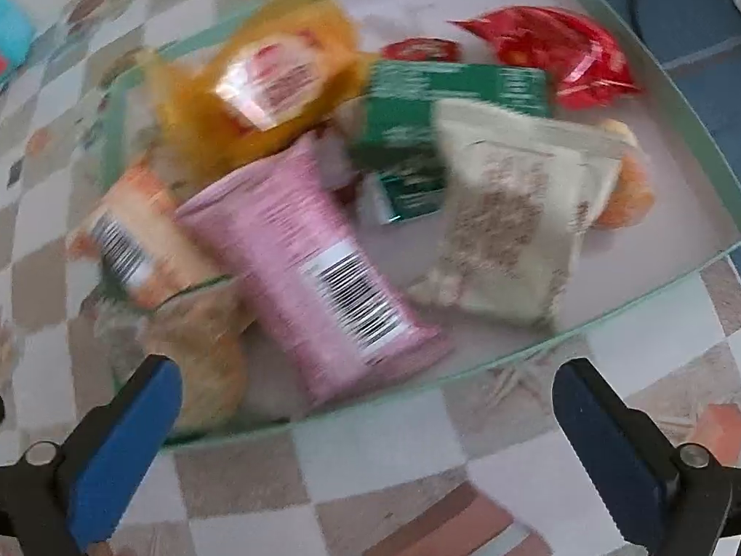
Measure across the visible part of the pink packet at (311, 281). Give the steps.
Actual span: about 9.4 cm
Opposite edges: (239, 170), (372, 374)
Span in pixels = sqrt((372 - 239)^2 + (374 - 170)^2) = 244 px
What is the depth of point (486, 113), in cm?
14.1
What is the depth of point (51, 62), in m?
0.348
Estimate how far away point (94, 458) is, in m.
0.062
